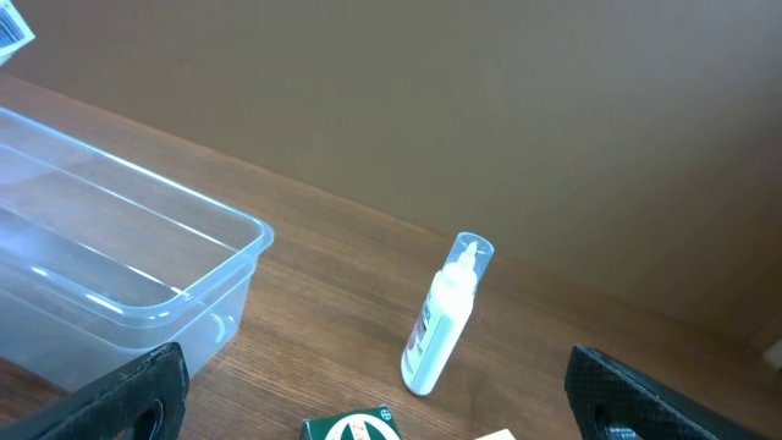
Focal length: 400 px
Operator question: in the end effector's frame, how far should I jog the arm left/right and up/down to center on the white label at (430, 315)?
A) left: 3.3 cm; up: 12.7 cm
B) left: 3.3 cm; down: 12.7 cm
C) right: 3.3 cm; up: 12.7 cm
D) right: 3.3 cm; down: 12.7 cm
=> D)
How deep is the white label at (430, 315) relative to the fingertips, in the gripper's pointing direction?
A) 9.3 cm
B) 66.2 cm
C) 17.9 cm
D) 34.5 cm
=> C)
